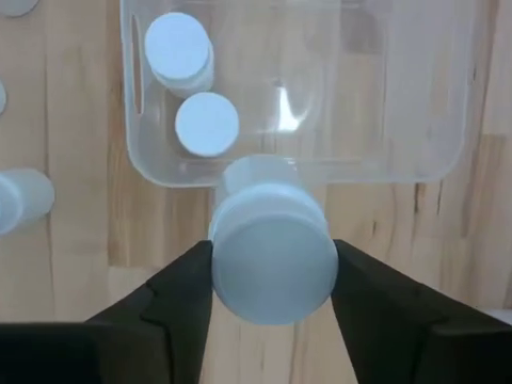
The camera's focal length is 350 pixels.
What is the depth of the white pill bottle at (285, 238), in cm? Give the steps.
Real span ~ 3.1 cm
Endpoints: (213, 244), (329, 235)
Span in pixels = sqrt((329 - 213)**2 + (244 - 235)**2) = 116 px
Distance from the camera = focal length * real span / span in pixels = 350 * 3.1 / 116 = 9.4 cm
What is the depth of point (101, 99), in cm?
26.1
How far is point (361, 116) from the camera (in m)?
0.280
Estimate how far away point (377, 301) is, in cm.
7.3
